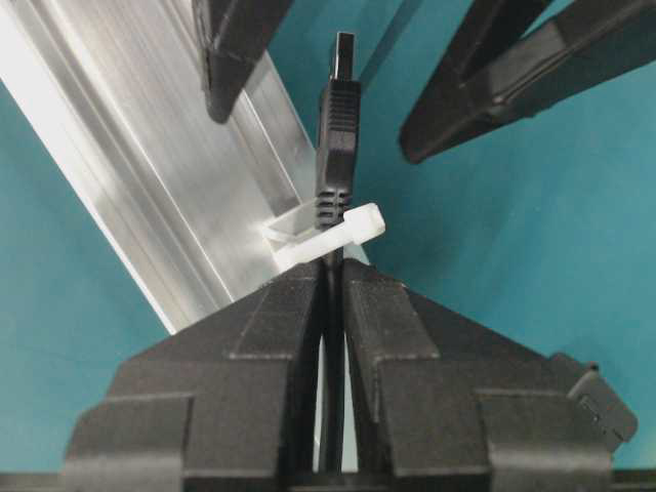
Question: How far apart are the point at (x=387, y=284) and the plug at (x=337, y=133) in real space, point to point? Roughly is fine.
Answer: 3cm.

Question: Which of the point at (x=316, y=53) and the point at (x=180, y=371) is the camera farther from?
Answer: The point at (x=316, y=53).

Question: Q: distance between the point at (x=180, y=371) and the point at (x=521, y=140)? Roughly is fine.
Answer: 19cm.

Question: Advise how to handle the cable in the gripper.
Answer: Grip it gently and avoid sharp bends

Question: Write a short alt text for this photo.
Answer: Robot gripper holding a black USB cable

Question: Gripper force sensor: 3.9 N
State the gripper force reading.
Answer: 3.9 N

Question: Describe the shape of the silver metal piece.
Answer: It is a long, straight bar with grooves running along its length.

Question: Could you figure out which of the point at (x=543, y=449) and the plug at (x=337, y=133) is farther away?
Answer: The plug at (x=337, y=133).

